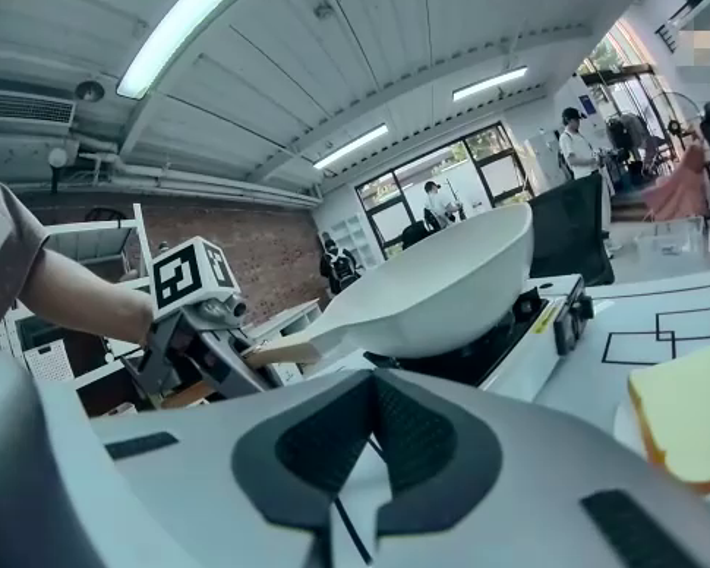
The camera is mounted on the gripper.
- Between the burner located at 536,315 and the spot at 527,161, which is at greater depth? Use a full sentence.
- Measured from the camera, the farther of the burner located at 536,315 and the spot at 527,161 is the spot at 527,161.
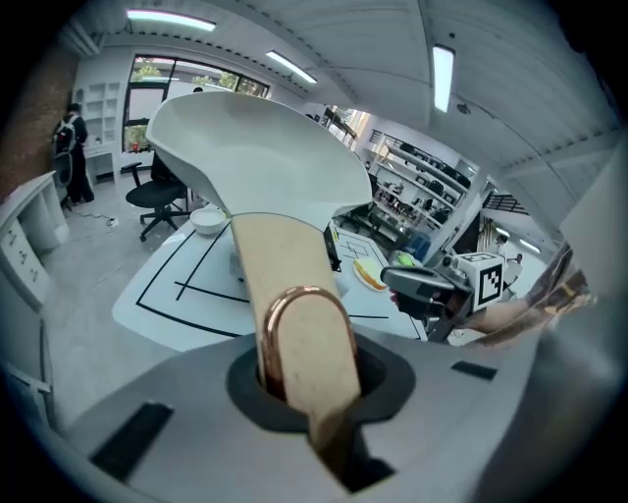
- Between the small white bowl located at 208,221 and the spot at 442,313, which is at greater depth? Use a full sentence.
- Measured from the camera, the farther of the small white bowl located at 208,221 and the spot at 442,313 is the small white bowl located at 208,221.
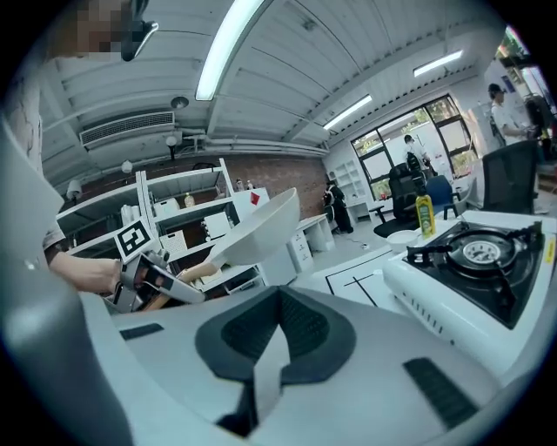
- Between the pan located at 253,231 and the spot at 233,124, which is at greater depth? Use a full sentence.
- Measured from the camera, the farther of the pan located at 253,231 and the spot at 233,124 is the spot at 233,124.
